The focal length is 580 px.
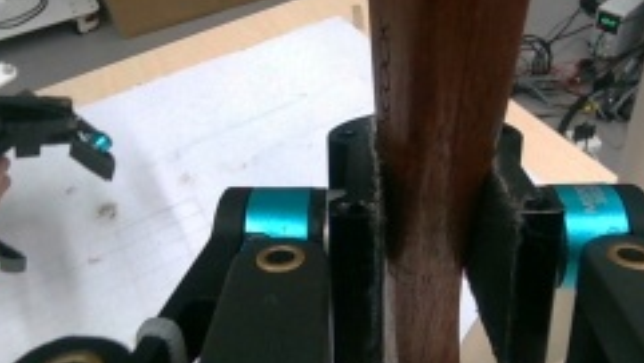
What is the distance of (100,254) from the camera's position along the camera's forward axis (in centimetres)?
50.3

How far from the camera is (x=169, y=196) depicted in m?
0.541

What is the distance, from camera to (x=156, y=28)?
6.562 feet

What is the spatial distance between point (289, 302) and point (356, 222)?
18 mm

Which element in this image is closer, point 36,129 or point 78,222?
point 36,129

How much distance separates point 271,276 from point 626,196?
0.053 metres

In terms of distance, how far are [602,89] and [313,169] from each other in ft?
4.190

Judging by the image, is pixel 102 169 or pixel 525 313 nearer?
pixel 525 313

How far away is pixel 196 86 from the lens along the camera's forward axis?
658mm

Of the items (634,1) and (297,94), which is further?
(634,1)

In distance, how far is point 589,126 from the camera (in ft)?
4.744

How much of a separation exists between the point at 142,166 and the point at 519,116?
0.379 metres

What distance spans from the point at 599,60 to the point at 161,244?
1.507m

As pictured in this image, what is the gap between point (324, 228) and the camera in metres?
0.083

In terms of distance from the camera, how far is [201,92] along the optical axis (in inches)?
25.55

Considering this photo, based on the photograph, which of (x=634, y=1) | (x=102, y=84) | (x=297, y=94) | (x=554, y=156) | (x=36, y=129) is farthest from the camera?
(x=634, y=1)

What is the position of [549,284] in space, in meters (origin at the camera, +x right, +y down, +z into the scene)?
(0.031, 0.014, 0.079)

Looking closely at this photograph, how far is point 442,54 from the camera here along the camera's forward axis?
6.9cm

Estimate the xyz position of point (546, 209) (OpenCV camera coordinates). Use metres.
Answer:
(0.031, 0.004, 0.078)

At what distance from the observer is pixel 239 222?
0.277ft

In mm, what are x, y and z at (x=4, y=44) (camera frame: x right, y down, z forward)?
(-1090, -476, 2037)

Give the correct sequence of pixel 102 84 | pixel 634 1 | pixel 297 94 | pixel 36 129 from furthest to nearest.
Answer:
pixel 634 1 > pixel 102 84 > pixel 297 94 > pixel 36 129

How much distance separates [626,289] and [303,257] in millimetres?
37
